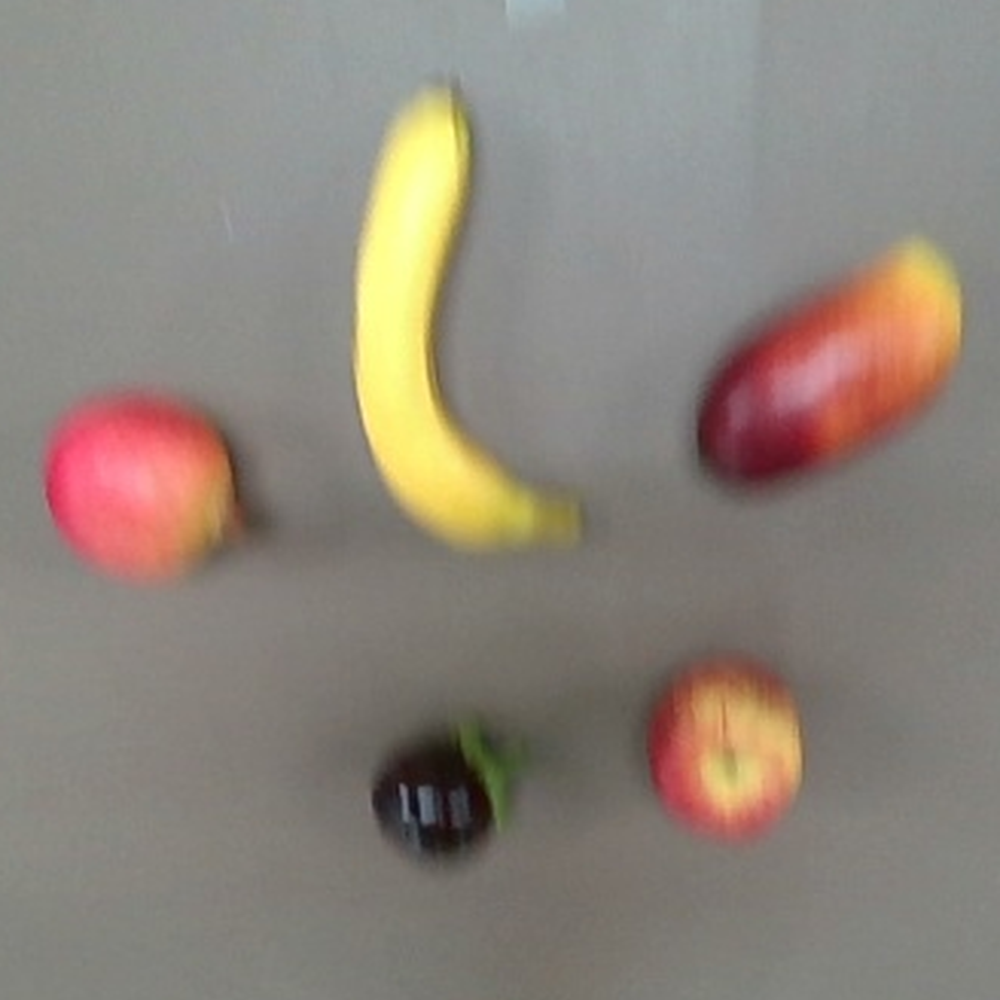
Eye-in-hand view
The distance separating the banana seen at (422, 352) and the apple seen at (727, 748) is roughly 21.3 centimetres.
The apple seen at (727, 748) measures 6.7 centimetres across.
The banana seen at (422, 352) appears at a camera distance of 49.8 centimetres.
